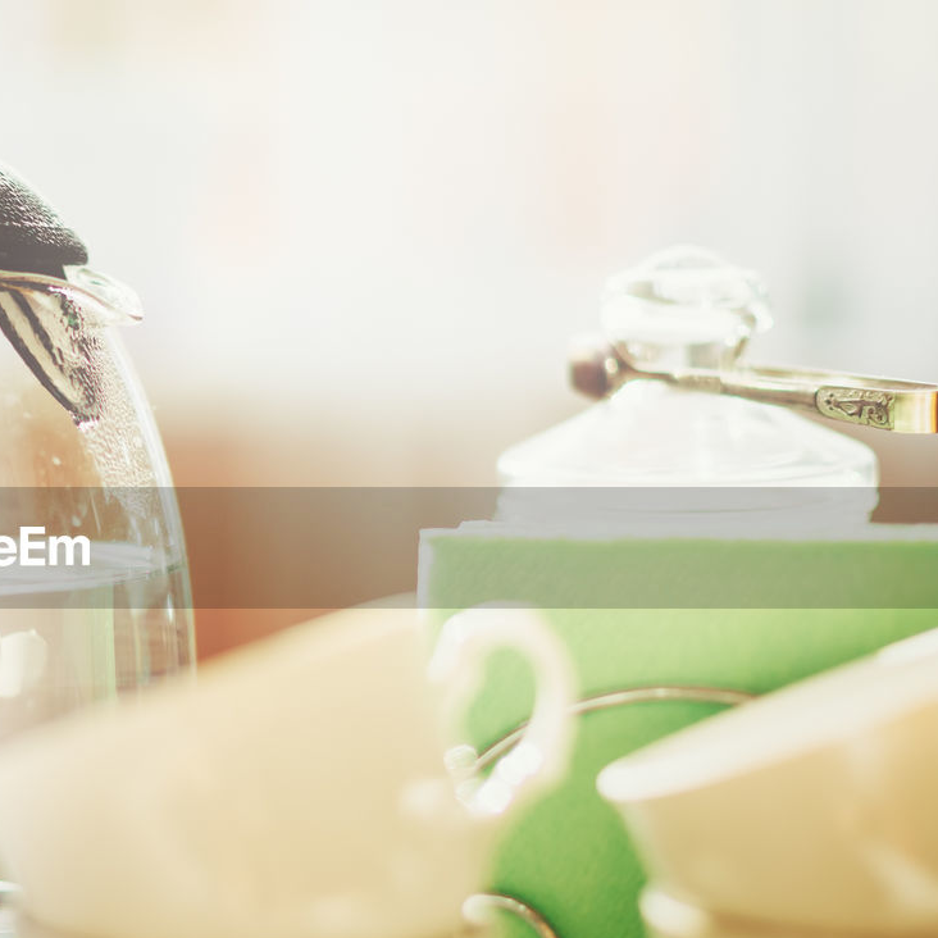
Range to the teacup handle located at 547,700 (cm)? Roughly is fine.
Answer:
about 42 cm
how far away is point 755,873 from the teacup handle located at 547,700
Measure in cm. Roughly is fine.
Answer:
about 5 cm
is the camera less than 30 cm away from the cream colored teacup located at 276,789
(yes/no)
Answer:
no
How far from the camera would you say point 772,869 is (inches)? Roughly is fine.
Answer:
about 16 in
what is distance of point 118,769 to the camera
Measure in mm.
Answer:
about 383 mm
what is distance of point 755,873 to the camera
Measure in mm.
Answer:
about 407 mm
